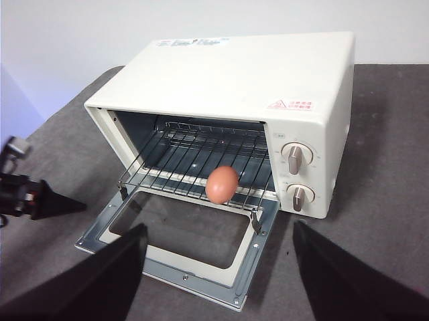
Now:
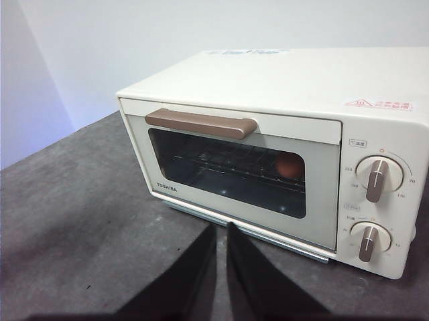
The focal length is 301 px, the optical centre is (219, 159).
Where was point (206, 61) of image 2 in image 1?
[157, 57]
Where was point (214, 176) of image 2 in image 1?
[183, 153]
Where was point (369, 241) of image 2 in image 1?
[297, 198]
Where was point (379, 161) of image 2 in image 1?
[294, 147]
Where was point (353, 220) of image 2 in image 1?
[287, 184]
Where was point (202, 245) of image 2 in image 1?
on the gripper
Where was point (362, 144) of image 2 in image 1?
[282, 135]
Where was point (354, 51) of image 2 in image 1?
[280, 39]
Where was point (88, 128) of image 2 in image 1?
[56, 116]
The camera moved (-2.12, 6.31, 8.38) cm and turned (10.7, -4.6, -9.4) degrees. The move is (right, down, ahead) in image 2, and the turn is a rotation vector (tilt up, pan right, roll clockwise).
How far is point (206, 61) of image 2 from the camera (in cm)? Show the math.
In image 1: (157, 57)
Lens distortion: small
Corrected for the turn = (157, 57) rotated by (-10.7, 4.6, 9.4) degrees = (196, 111)
Shift in y = 111 - 61 = 50 px
Pixels from centre = 111 - 159 = -48 px
Depth = (focal length * move down - pixels from centre * move ahead) / shift = (301 * 6.31 - (-48) * 8.38) / 50 = (1899.31 - (-402.24)) / 50 = 2301.55 / 50 = 46.0 cm
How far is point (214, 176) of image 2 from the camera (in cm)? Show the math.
In image 1: (183, 153)
Lens distortion: small
Corrected for the turn = (183, 153) rotated by (-10.7, 4.6, 9.4) degrees = (204, 205)
Shift in y = 205 - 176 = 29 px
Pixels from centre = 205 - 159 = 46 px
Depth = (focal length * move down - pixels from centre * move ahead) / shift = (301 * 6.31 - 46 * 8.38) / 29 = (1899.31 - 385.48) / 29 = 1513.83 / 29 = 52.2 cm
